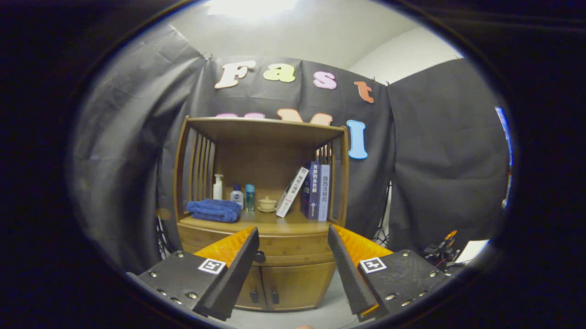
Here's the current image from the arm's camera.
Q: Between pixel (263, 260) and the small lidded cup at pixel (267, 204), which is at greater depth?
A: The small lidded cup at pixel (267, 204).
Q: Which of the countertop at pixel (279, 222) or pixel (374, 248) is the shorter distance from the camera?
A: Pixel (374, 248).
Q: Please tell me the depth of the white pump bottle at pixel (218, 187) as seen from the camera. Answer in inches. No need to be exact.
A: 25 in.
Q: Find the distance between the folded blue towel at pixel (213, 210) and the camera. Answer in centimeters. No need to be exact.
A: 42 cm.
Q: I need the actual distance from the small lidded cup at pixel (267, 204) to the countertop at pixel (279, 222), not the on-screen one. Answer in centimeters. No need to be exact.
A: 14 cm.
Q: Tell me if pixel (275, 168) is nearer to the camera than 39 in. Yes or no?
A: Yes.
